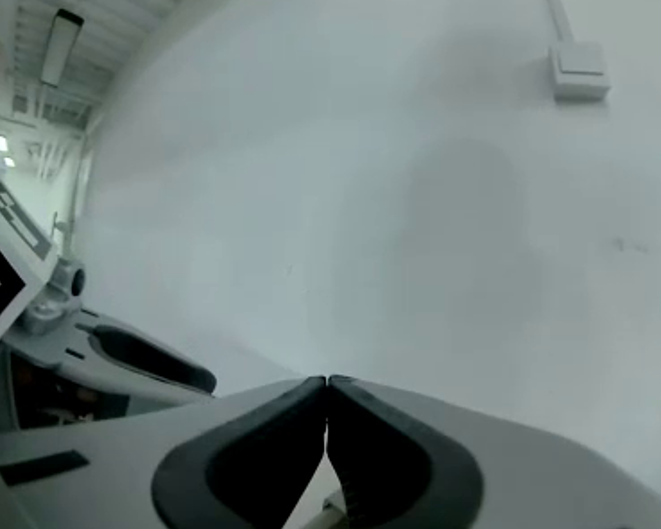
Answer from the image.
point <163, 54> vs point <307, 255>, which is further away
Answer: Point <163, 54>.
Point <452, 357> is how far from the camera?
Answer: 39.5 centimetres.
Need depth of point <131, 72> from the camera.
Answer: 146.8 centimetres.
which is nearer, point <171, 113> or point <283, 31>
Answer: Point <283, 31>.
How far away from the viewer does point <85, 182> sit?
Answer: 185.7 centimetres.
